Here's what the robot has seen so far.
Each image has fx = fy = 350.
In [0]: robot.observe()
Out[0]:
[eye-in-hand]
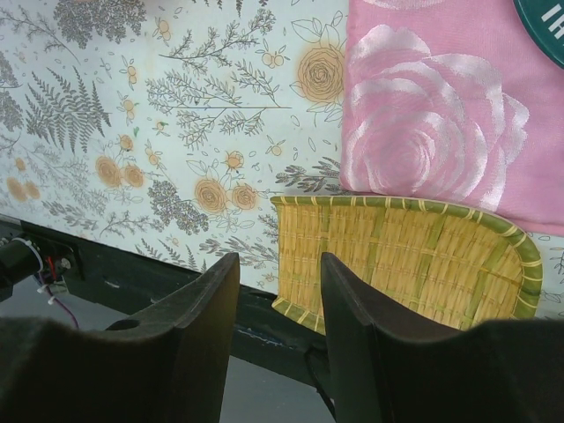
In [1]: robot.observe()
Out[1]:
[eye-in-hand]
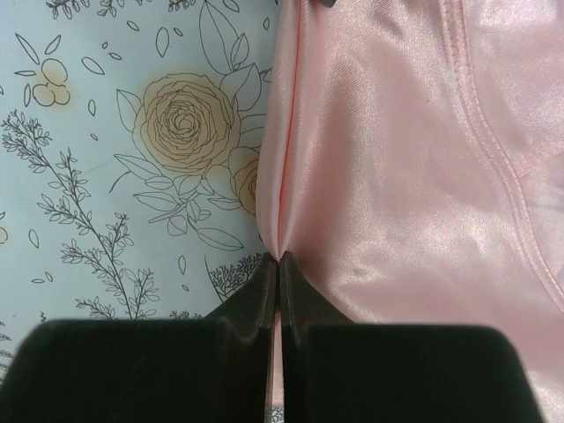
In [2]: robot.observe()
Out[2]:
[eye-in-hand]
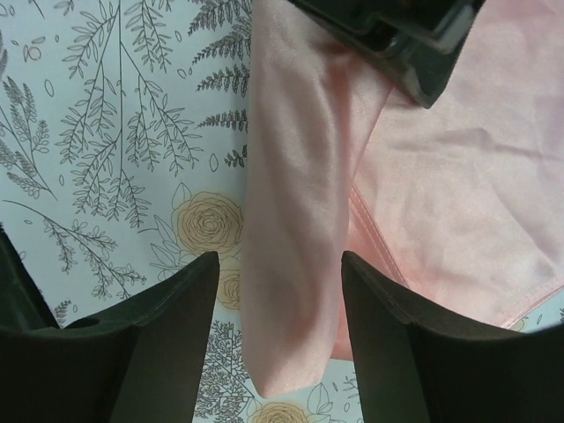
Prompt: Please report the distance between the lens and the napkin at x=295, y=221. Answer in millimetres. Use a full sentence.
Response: From where the picture was taken, the napkin at x=295, y=221 is about 161 mm away.

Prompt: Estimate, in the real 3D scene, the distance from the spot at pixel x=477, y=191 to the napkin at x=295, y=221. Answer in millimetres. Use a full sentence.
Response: The 3D distance between the spot at pixel x=477, y=191 and the napkin at x=295, y=221 comes to 103 mm.

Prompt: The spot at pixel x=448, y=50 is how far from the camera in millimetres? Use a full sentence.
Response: The spot at pixel x=448, y=50 has a depth from the camera of 78 mm.

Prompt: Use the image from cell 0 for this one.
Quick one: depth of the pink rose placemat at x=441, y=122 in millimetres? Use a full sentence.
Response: The camera is separated from the pink rose placemat at x=441, y=122 by 242 mm.

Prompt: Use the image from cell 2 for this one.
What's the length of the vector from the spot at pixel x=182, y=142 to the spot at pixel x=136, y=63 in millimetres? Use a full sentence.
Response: The distance from the spot at pixel x=182, y=142 to the spot at pixel x=136, y=63 is 44 mm.

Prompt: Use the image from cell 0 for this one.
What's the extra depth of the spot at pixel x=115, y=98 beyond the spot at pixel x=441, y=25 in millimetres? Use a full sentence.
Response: Subtracting the depth of the spot at pixel x=441, y=25 from that of the spot at pixel x=115, y=98 gives 148 mm.

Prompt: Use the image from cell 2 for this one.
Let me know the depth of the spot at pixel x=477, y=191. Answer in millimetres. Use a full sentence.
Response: The depth of the spot at pixel x=477, y=191 is 186 mm.

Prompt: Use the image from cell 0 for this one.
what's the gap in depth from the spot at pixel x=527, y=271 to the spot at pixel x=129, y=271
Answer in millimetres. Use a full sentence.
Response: The distance from the camera to the spot at pixel x=129, y=271 minus the distance to the spot at pixel x=527, y=271 comes out to 252 mm.

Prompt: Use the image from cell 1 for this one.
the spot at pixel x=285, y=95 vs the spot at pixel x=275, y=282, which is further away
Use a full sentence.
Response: Of the pair the spot at pixel x=285, y=95 and the spot at pixel x=275, y=282, the one farther out is the spot at pixel x=285, y=95.

